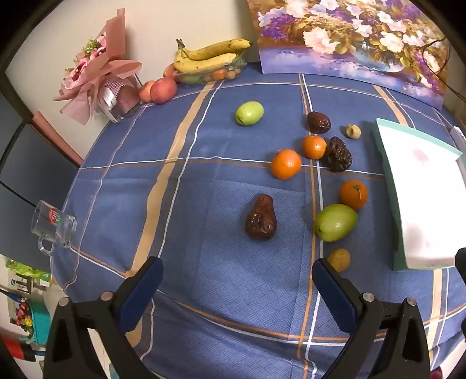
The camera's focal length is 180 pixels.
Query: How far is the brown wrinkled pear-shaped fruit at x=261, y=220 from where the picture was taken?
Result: Maybe 18.2 centimeters.
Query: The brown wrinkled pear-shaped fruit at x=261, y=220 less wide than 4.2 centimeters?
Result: Yes.
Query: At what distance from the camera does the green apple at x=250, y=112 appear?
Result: Depth: 25.5 centimeters.
